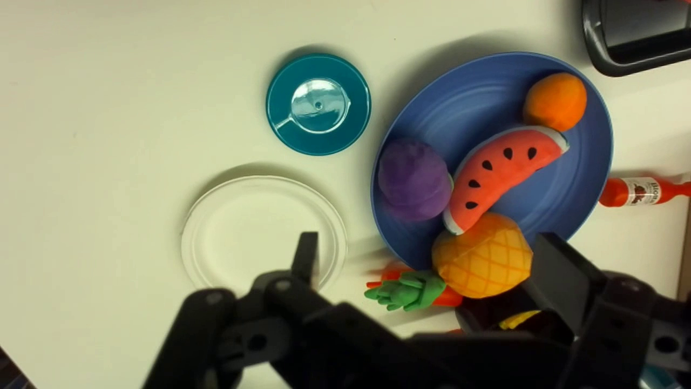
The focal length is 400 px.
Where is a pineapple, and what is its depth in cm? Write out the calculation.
Pixel: (483, 256)
Endpoints: (440, 277), (525, 239)
Span in pixels = √((525 - 440)² + (277 - 239)²) = 93 px
Physical span ≈ 9.5 cm
Depth = focal length × physical span / span in pixels = 400 × 9.5 / 93 = 40.9 cm
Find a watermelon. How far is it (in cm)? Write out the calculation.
Pixel: (502, 176)
Endpoints: (444, 210), (548, 127)
Span in pixels = √((548 - 444)² + (210 - 127)²) = 133 px
Physical span ≈ 12.4 cm
Depth = focal length × physical span / span in pixels = 400 × 12.4 / 133 = 37.3 cm
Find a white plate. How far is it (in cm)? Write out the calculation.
Pixel: (253, 232)
Endpoints: (181, 239), (344, 228)
Span in pixels = √((344 - 181)² + (239 - 228)²) = 163 px
Physical span ≈ 17.3 cm
Depth = focal length × physical span / span in pixels = 400 × 17.3 / 163 = 42.5 cm
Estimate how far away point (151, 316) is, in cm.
47.3
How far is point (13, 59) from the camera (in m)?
0.342
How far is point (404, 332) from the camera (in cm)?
52.6
